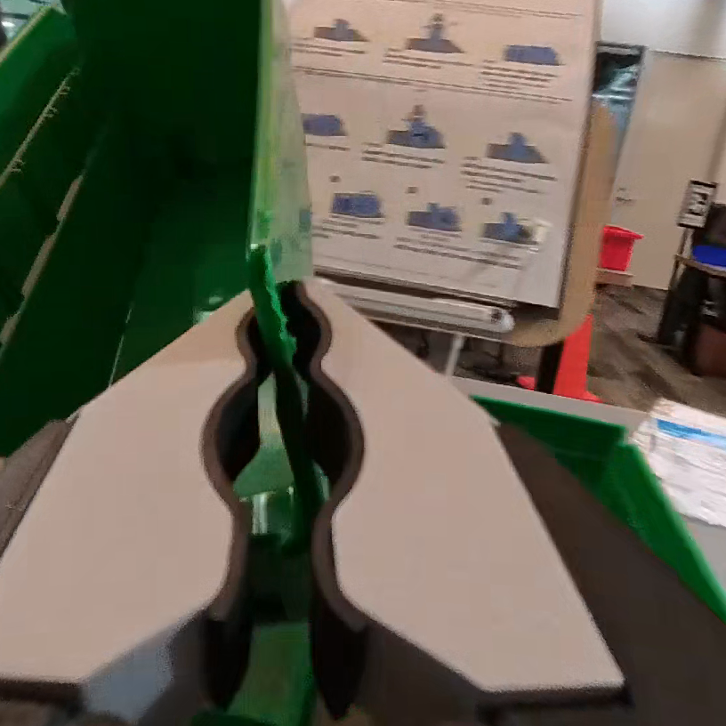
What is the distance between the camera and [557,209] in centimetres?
63.0

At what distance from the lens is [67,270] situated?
257mm

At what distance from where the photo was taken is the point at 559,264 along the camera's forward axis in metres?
0.621

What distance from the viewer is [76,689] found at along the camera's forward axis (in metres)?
0.061
